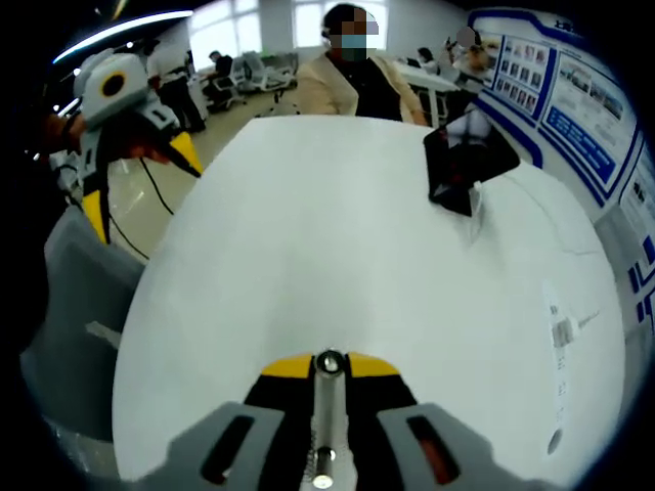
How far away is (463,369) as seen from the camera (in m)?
0.156

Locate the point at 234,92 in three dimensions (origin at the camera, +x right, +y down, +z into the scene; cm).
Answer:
(-156.3, -261.8, 250.9)

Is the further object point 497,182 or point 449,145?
point 497,182

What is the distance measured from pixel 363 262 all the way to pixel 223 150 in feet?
1.207

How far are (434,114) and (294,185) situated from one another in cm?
176.7

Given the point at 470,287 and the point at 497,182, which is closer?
the point at 470,287

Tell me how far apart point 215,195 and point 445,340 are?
351mm

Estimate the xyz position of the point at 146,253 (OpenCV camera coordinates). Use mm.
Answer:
(-1383, -1, 1177)

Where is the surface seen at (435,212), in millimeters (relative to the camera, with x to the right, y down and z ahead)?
(144, -56, 268)

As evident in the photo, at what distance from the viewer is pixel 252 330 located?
181 millimetres

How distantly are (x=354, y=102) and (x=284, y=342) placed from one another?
0.734 m

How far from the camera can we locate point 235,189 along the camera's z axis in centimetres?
29.2

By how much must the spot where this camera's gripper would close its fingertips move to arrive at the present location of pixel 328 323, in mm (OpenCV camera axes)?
(-7, 2, 62)

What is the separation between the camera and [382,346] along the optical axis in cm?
17.5

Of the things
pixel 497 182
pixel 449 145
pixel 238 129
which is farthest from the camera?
pixel 238 129

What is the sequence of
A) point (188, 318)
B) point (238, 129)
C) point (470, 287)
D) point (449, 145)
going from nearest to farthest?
point (188, 318)
point (470, 287)
point (449, 145)
point (238, 129)

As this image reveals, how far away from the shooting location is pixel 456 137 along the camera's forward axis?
288 millimetres

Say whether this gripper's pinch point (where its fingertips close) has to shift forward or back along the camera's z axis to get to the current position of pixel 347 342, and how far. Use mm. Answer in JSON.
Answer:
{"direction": "forward", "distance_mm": 52}

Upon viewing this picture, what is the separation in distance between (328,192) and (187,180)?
1.973 meters

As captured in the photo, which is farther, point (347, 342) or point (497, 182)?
point (497, 182)

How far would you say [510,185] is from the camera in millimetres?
328

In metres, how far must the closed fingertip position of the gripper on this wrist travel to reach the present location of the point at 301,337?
0.063

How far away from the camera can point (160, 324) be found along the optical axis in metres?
0.174

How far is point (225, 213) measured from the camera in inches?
10.40

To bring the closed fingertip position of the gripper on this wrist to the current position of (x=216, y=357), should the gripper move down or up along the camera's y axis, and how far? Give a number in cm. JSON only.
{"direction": "down", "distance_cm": 3.6}

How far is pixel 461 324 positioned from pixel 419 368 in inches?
2.56

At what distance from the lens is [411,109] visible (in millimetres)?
664
